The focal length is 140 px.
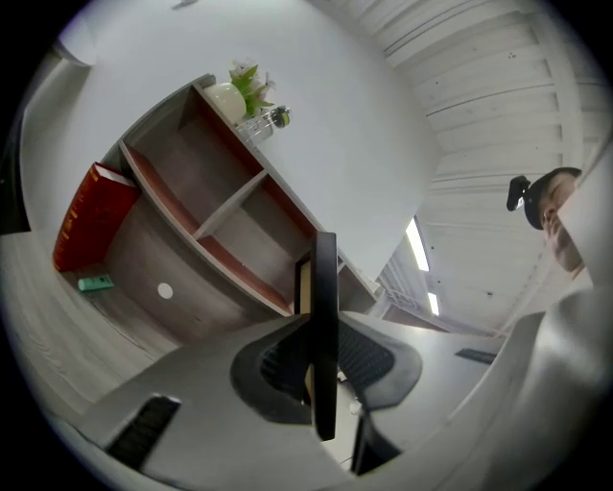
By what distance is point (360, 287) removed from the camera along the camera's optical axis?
49.9 cm

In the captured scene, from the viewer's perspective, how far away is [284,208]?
41.0cm

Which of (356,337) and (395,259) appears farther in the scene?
(395,259)

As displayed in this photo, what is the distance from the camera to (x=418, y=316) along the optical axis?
11.606ft

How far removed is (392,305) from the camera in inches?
169.53

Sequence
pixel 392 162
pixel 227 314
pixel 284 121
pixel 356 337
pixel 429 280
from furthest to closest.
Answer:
pixel 429 280, pixel 392 162, pixel 227 314, pixel 284 121, pixel 356 337

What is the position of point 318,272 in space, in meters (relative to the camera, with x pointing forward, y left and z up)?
(0.103, -0.008, -0.019)

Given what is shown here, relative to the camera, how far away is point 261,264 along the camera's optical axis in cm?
43.4

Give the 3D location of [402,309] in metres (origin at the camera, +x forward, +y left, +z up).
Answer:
(4.022, -3.160, -2.154)

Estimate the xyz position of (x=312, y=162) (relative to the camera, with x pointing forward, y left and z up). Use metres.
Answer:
(0.456, -0.018, 0.284)

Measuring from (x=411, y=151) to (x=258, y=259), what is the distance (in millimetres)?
1067

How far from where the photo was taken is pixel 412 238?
1618 millimetres

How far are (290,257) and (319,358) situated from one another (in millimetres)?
390

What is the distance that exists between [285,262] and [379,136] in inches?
29.15

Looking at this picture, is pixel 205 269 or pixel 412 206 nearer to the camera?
pixel 205 269

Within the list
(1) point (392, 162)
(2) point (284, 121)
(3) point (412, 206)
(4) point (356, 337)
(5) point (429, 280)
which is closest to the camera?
(4) point (356, 337)

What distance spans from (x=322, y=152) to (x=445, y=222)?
207.9 cm

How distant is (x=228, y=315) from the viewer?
40.4 cm

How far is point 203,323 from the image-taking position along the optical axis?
1.211ft

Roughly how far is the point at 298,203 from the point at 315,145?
0.943ft

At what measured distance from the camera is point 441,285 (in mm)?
2361

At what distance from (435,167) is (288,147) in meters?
1.27

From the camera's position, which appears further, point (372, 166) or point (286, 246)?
point (372, 166)
